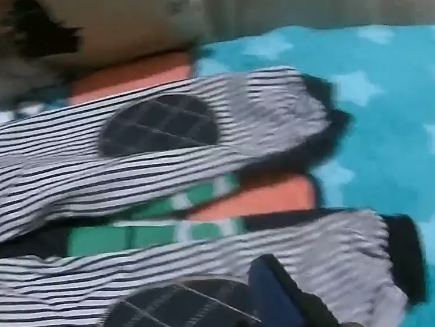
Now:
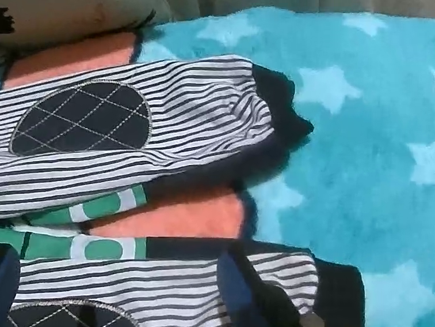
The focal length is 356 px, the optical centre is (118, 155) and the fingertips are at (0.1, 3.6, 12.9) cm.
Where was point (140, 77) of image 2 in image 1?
[204, 88]
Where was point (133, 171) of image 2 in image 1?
[224, 161]
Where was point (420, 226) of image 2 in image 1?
out of view
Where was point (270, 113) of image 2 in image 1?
[324, 110]
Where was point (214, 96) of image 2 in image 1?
[273, 99]
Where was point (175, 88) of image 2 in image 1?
[238, 95]
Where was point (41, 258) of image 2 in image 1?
[151, 245]
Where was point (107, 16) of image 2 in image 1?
[164, 37]
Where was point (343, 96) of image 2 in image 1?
[368, 94]
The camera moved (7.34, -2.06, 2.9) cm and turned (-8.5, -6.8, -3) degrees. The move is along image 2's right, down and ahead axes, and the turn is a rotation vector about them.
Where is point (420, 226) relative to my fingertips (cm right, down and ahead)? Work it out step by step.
In image 1: out of view, so can't triangulate
Estimated depth ≈ 16.8 cm
Right of the camera ≈ 20.0 cm
Down from the camera ≈ 4.7 cm
From the fingertips = (right, down, depth) − fingertips = (20.0, 4.7, 16.8) − (0.1, 3.6, 12.9) = (19.9, 1.1, 3.9) cm
Between the fingers? no
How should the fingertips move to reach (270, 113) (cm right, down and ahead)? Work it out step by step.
In image 1: (324, 110)
Lens distortion: too large to triangulate
Estimated depth ≈ 22.1 cm
Right of the camera ≈ 10.1 cm
Down from the camera ≈ -2.8 cm
From the fingertips = (right, down, depth) − fingertips = (10.1, -2.8, 22.1) − (0.1, 3.6, 12.9) = (10.0, -6.4, 9.2) cm
Between the fingers? no
